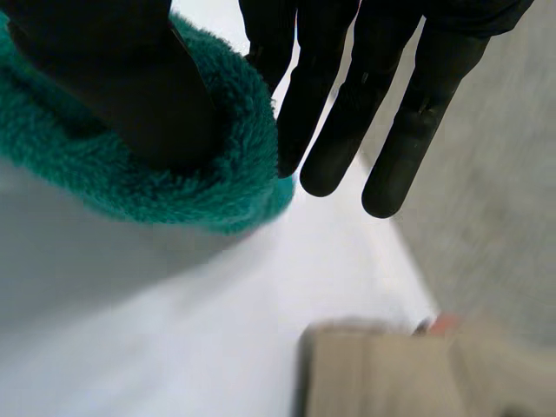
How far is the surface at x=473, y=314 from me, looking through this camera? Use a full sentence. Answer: The surface at x=473, y=314 appears at a camera distance of 613 mm.
